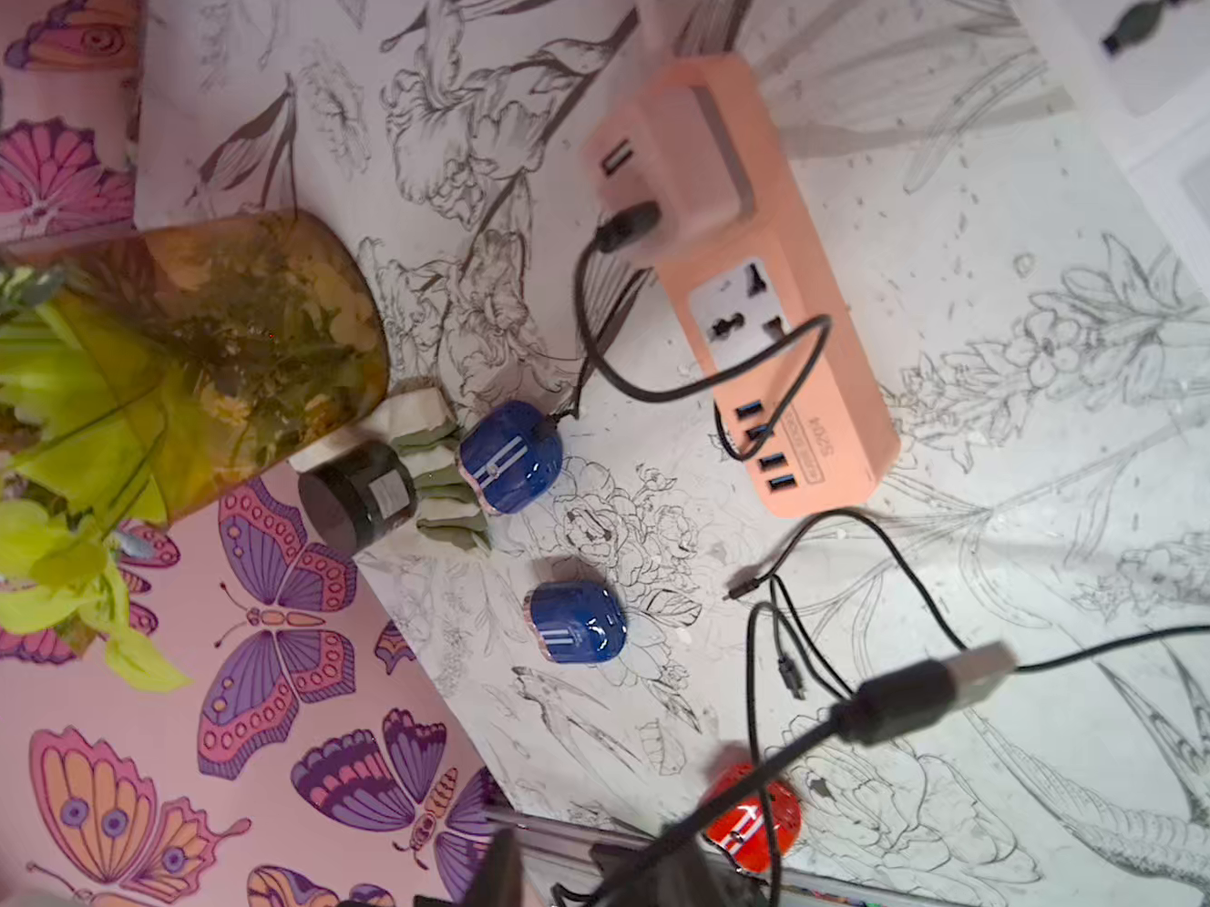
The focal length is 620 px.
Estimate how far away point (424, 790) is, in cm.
74.3
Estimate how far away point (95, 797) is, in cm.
56.8
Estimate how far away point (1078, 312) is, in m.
0.193
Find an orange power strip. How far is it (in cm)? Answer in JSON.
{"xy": [686, 150], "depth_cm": 18.2}
